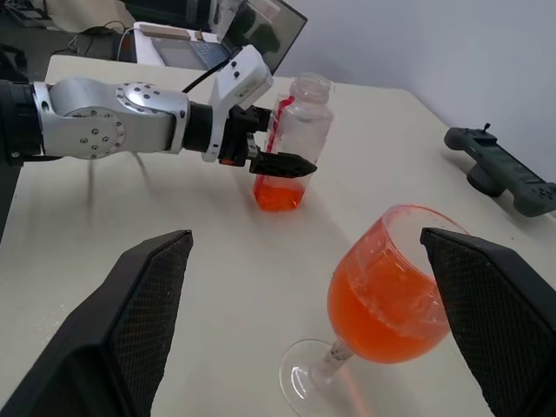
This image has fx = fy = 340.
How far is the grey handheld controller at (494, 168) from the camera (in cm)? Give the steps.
Physical size ≈ 21.1 cm
Opposite edges: (450, 129), (544, 212)
Size in the image = √((544 - 450)² + (212 - 129)²) = 125 px
Depth = focal length · physical size / size in the image = 340 · 21.1 / 125 = 57.4 cm
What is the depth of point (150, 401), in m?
0.071
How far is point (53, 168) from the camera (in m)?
0.375
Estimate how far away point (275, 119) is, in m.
0.355
